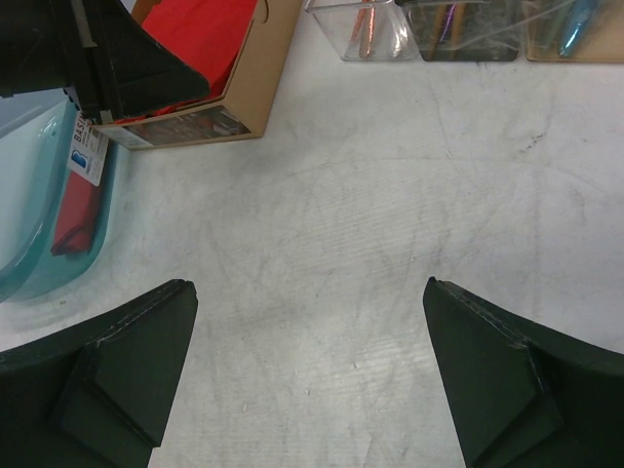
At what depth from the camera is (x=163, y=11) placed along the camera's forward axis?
1.602 feet

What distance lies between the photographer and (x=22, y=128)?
2.253ft

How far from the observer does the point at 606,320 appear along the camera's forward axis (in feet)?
0.705

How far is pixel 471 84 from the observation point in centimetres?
30.5

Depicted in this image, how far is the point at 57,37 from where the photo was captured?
0.754 feet

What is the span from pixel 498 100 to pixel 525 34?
0.044 m

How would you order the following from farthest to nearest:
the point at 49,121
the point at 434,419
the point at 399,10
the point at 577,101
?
the point at 49,121 → the point at 399,10 → the point at 577,101 → the point at 434,419

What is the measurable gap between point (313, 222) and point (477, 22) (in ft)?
0.601

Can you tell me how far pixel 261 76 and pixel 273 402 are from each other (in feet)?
0.943

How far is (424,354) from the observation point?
9.94 inches

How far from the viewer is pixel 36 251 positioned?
1.233 feet

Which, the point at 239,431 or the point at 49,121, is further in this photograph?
the point at 49,121

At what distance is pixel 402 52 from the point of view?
0.334m

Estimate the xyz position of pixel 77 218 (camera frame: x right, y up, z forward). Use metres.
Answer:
(-0.248, 0.017, 0.422)

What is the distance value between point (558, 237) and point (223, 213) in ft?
0.891

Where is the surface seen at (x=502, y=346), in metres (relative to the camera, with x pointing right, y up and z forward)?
(0.043, -0.026, 0.091)

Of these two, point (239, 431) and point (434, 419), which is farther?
point (239, 431)

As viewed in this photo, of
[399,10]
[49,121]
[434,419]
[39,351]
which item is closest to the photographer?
[39,351]

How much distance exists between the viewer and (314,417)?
27.1cm

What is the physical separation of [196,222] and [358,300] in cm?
19.1

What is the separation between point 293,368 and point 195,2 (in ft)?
1.393

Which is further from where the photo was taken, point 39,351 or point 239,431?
point 239,431

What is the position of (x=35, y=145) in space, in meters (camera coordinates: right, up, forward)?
(-0.443, 0.142, 0.637)
